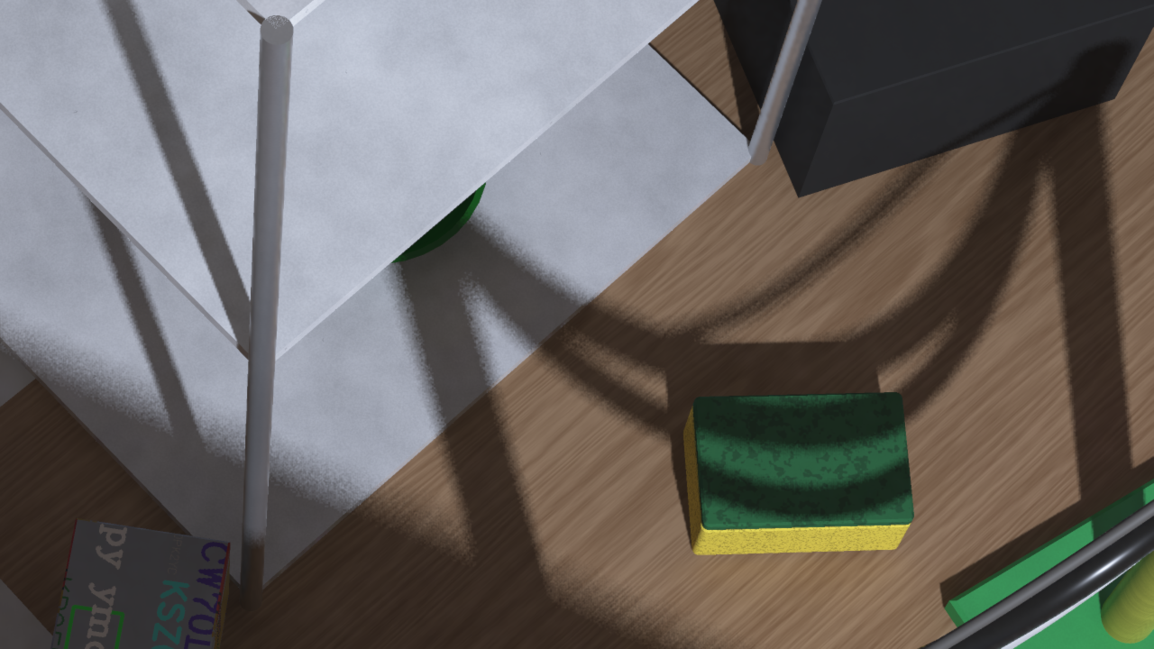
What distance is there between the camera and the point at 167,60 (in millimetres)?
1312

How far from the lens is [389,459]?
154.2 centimetres

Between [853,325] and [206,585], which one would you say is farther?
[853,325]

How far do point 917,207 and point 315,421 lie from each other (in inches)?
11.29

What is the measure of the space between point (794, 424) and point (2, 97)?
39.4 cm

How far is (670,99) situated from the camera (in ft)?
5.309

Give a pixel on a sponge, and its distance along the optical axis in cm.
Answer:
[797,473], 152.1 cm

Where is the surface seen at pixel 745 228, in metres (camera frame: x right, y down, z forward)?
(0.074, -0.042, 1.605)

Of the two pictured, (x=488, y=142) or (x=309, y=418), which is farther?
(x=309, y=418)

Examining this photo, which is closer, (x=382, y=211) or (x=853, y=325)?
(x=382, y=211)

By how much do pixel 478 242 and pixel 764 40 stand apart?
153mm

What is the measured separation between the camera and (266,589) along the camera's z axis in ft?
4.992

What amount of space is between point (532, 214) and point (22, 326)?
0.741 ft

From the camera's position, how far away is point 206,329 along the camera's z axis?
1.556 meters

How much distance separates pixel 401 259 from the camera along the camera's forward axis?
1.554 m

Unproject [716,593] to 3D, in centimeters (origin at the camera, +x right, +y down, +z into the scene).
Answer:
(5.9, 11.4, 154.0)

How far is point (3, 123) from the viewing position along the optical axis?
5.193ft

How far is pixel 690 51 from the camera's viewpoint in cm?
163.5
